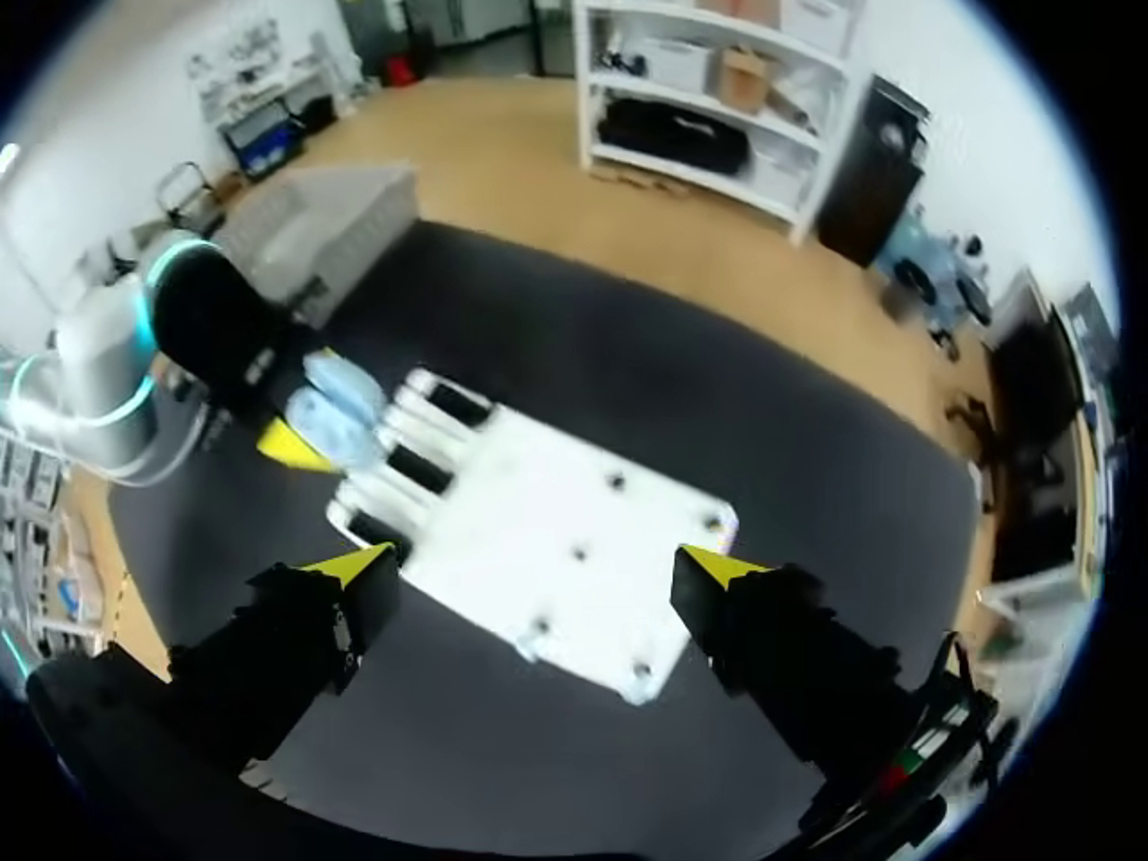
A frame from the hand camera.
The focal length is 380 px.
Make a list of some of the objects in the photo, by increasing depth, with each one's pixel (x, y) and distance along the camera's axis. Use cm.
1. light blue plastic object: [339, 436], 15.0 cm
2. white rectangular board: [558, 546], 26.3 cm
3. white storage box: [314, 234], 46.9 cm
4. white storage box: [781, 169], 120.6 cm
5. black bag: [666, 131], 136.4 cm
6. white shelf: [738, 189], 139.2 cm

